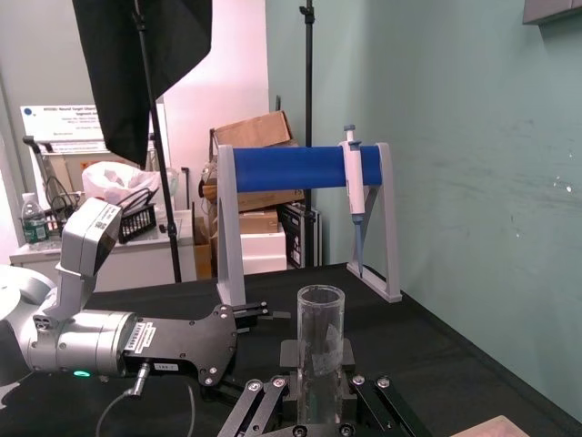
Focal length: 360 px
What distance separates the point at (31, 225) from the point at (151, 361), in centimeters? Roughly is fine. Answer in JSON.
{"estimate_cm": 108}

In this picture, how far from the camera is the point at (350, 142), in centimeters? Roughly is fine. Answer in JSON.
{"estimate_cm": 58}

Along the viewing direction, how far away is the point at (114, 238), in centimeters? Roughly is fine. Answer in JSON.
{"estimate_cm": 27}

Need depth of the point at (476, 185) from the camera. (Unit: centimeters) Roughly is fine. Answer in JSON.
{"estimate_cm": 84}

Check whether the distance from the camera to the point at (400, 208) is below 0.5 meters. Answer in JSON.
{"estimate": false}

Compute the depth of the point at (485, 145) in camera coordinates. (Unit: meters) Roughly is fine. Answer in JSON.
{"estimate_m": 0.80}

